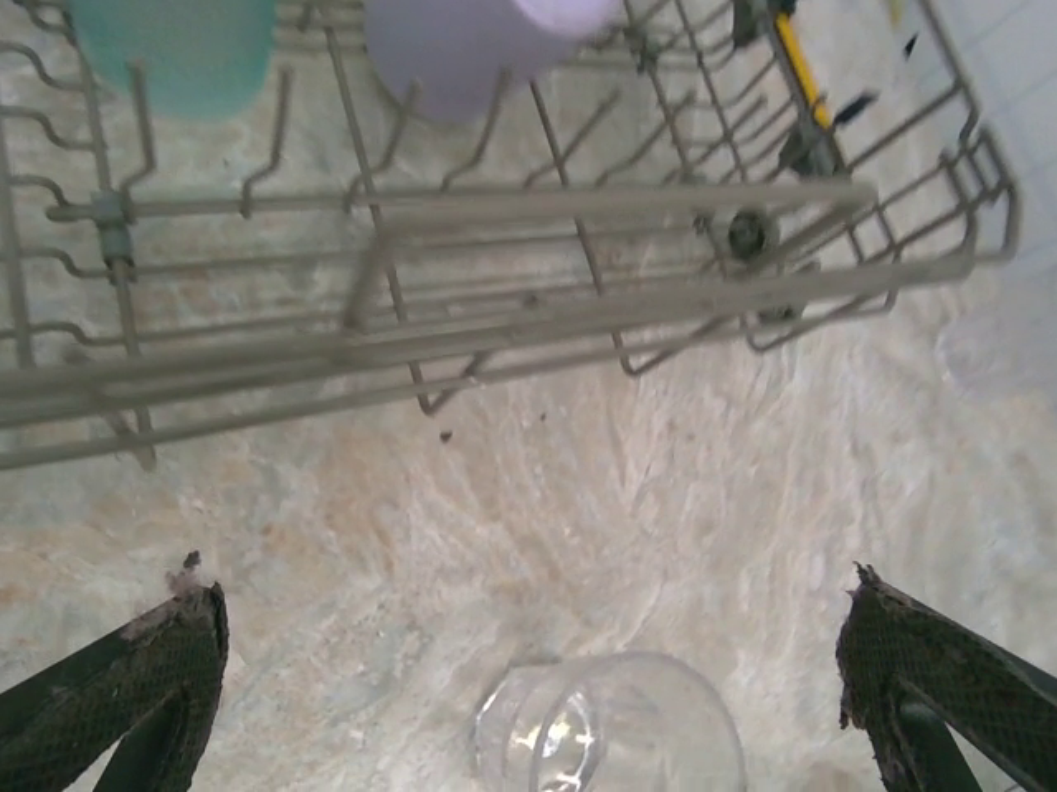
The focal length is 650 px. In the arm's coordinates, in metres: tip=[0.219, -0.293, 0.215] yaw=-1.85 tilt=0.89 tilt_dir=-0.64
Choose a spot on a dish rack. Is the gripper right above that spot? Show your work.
Dish rack: pixel (644, 221)
Where the gripper would land: (339, 623)
Error right in the picture ≈ 0.168 m
Error up in the picture ≈ 0.243 m
Picture right, in the arm's axes = (cos(yaw), sin(yaw)) = (cos(-1.85), sin(-1.85)) = (-0.276, -0.961)
Picture up, in the arm's axes = (-sin(yaw), cos(yaw)) = (0.961, -0.276)
Move = error right · picture right + error up · picture up = 0.168 · (-0.276, -0.961) + 0.243 · (0.961, -0.276) = (0.187, -0.229) m
Target = tip + move = (0.219, -0.293) + (0.187, -0.229) = (0.406, -0.522) m
Distance to move = √(0.187² + (-0.229)²) = 0.296 m
Lined up (within 0.02 m)? 0.296 ≥ 0.02, so no
